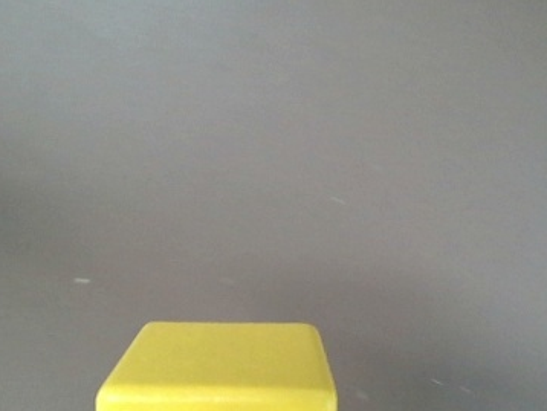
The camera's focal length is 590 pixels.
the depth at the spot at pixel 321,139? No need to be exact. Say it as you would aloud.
Forty-one centimetres
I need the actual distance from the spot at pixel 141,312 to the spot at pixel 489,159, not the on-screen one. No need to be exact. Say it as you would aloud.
Twenty-seven centimetres
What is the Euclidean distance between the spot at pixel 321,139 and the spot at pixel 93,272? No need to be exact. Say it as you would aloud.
Nineteen centimetres
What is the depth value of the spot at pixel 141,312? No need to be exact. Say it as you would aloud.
Forty-three centimetres
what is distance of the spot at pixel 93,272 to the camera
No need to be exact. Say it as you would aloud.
Forty-three centimetres
